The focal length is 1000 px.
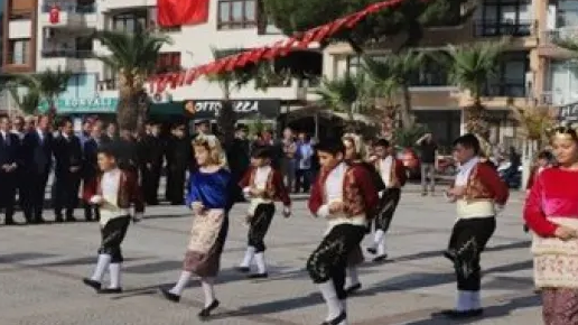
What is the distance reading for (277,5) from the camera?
48.3 m

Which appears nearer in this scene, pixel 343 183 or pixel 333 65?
pixel 343 183

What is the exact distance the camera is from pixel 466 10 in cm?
4768

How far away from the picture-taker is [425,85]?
49.2 meters

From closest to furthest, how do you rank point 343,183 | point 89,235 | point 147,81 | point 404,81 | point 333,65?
point 343,183
point 89,235
point 147,81
point 404,81
point 333,65

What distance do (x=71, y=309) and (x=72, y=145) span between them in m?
9.55

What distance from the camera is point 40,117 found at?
18.0 metres

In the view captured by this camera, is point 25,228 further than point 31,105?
No

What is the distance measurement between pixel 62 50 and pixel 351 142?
52.0 meters

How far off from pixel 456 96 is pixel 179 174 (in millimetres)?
27817

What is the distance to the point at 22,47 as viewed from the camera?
202ft

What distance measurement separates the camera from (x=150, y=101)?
39749 millimetres

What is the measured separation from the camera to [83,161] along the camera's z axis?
18147 mm

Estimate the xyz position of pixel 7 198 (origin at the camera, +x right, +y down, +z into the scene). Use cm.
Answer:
(-478, 62, 1664)

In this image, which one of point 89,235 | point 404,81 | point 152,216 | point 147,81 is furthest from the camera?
point 404,81

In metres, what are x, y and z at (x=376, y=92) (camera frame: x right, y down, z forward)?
(3.41, -2.75, 40.11)

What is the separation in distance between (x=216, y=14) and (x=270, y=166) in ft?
143

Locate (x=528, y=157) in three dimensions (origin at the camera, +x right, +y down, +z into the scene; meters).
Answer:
(8.70, -0.17, 38.02)

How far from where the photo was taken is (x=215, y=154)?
950 cm

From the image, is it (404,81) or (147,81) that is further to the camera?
(404,81)

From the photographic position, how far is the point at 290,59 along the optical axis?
51130 millimetres

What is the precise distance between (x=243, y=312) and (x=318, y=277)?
1485 mm

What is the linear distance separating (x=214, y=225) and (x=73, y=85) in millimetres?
52391
